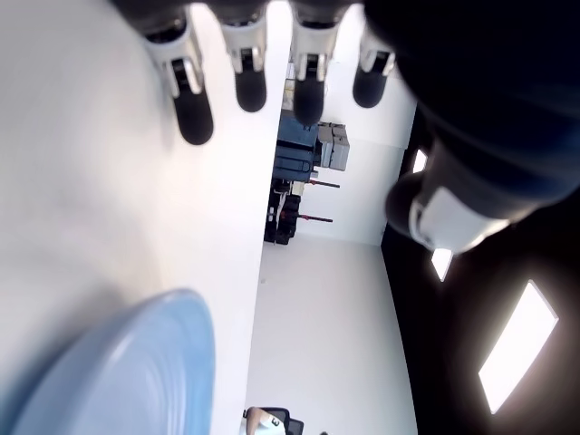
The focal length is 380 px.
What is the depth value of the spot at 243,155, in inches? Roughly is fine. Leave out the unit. 13
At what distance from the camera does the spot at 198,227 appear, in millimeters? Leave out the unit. 225
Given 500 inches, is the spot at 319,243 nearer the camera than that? Yes.
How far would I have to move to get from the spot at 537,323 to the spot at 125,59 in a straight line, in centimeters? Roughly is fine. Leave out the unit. 284
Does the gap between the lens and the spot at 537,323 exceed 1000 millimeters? Yes.
